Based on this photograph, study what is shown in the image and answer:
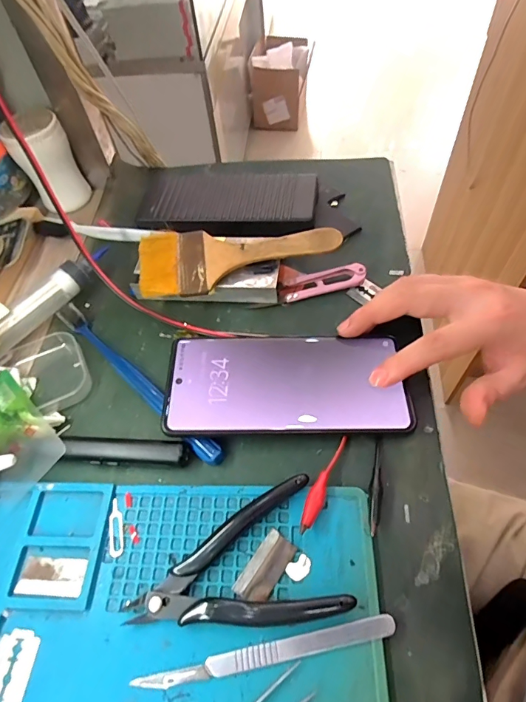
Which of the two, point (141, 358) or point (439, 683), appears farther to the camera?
point (141, 358)

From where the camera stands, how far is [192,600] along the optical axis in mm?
225

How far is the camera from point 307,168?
1.419 feet

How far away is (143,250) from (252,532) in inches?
9.05

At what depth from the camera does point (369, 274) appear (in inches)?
13.70

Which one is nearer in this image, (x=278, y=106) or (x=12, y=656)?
(x=12, y=656)

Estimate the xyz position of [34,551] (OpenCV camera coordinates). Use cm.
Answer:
(-13.9, 12.2, 25.1)

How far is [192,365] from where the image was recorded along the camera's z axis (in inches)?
11.54

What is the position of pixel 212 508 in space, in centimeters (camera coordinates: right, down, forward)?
(-3.1, 9.8, 25.7)

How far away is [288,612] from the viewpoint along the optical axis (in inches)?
8.40

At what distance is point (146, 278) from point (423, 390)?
0.739 feet

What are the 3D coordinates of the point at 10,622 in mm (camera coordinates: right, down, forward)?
(-140, 151, 230)

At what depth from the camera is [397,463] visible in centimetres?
26.2

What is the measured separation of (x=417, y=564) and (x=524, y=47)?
87.4cm

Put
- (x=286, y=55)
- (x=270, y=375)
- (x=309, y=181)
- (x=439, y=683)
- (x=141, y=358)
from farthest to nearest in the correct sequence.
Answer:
(x=286, y=55), (x=309, y=181), (x=141, y=358), (x=270, y=375), (x=439, y=683)

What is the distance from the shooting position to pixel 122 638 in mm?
221

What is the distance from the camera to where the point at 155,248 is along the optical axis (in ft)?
1.116

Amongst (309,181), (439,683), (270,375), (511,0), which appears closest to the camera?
(439,683)

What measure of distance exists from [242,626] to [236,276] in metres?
0.238

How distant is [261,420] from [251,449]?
0.024 meters

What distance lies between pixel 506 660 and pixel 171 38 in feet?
3.692

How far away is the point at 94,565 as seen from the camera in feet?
0.800
